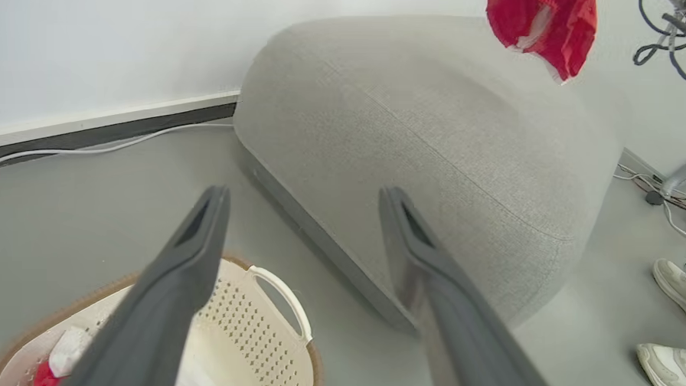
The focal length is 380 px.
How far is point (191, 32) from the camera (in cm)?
61.5
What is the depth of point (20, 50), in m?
0.457
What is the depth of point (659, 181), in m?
1.318
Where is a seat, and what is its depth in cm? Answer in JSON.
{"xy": [429, 143], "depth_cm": 44.4}
